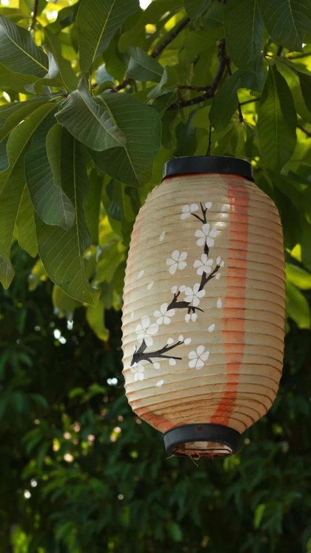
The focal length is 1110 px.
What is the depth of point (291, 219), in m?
2.143
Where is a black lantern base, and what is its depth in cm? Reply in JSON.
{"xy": [201, 441], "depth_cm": 160.5}
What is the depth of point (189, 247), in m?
1.583
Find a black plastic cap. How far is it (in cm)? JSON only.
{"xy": [208, 166], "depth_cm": 166.9}
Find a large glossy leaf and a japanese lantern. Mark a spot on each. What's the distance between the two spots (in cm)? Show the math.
Large glossy leaf: at (72, 240), depth ≈ 164.5 cm
Japanese lantern: at (203, 306), depth ≈ 155.1 cm
Gap in the image plane ≈ 21.4 cm
Depth gap = 164.5 - 155.1 = 9.4 cm
Total distance = √(gap in the image plane² + depth gap²) = √(21.4² + 9.4²) = 23.4 cm
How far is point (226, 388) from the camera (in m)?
1.562
